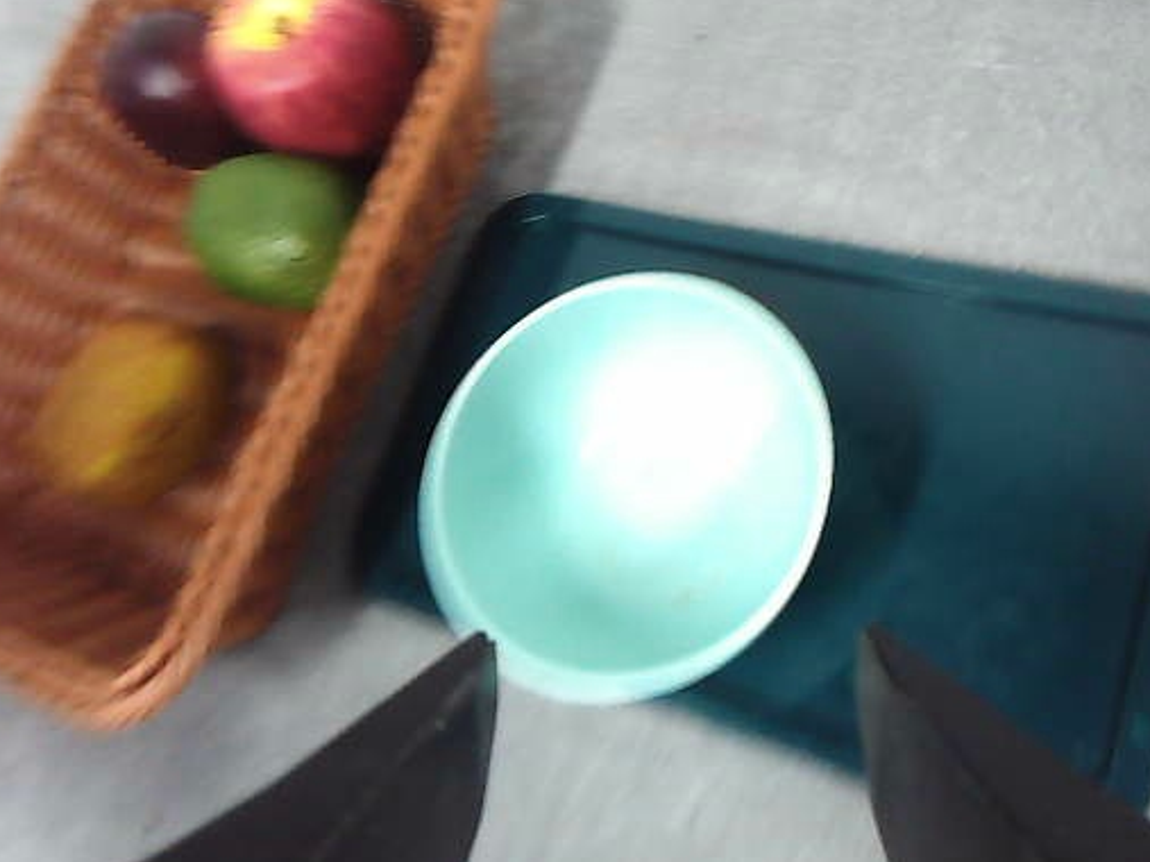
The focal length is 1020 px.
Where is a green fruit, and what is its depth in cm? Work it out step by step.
Pixel: (271, 227)
Edge pixels: (242, 296), (288, 158)
Size in pixels = √((288 − 242)² + (296 − 158)²) = 145 px
True size ≈ 5.2 cm
Distance = focal length × true size ÷ size in pixels = 1020 × 5.2 ÷ 145 = 36.6 cm
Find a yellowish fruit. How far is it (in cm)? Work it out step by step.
Pixel: (128, 416)
Edge pixels: (80, 495), (187, 329)
Size in pixels = √((187 − 80)² + (495 − 329)²) = 197 px
True size ≈ 6.8 cm
Distance = focal length × true size ÷ size in pixels = 1020 × 6.8 ÷ 197 = 35.2 cm
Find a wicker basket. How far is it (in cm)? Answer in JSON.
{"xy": [64, 604], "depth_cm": 36.4}
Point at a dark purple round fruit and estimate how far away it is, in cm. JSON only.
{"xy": [162, 87], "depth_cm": 37.8}
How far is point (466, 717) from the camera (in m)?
0.107
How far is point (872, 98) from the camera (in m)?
0.369
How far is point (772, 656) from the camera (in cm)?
31.5
